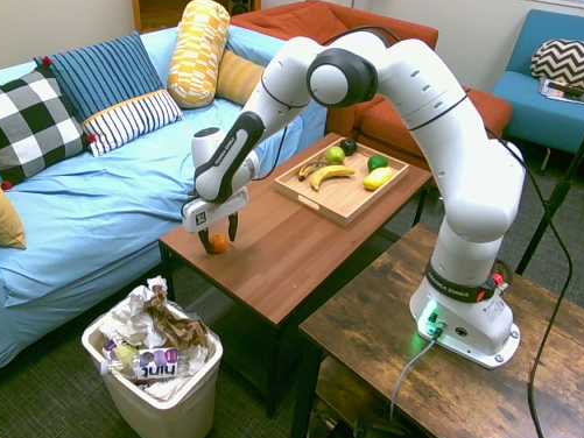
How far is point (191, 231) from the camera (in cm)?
119.2
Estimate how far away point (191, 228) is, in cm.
118.8
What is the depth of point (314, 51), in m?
0.869
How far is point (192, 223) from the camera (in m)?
1.185
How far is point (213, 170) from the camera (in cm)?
102.1
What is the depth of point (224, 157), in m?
0.996
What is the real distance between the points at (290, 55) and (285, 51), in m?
0.021
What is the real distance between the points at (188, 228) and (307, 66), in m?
0.533
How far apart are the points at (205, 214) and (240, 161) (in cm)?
27.3
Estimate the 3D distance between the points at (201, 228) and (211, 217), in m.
0.041
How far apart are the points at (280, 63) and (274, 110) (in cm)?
9.3
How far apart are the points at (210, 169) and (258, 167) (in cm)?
14.5
